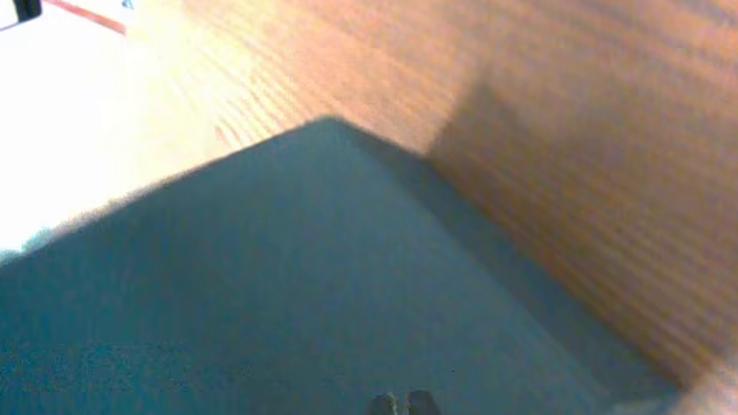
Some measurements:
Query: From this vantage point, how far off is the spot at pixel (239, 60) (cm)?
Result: The spot at pixel (239, 60) sits about 53.3 cm away.
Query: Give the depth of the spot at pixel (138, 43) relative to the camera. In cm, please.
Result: Maybe 74.2 cm.
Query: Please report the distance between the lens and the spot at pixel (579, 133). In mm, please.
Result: Looks like 271 mm.
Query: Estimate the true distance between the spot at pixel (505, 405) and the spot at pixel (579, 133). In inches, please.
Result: roughly 6.3 in
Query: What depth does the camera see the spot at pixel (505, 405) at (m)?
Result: About 0.166 m from the camera.
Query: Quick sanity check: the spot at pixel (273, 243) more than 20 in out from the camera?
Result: No.
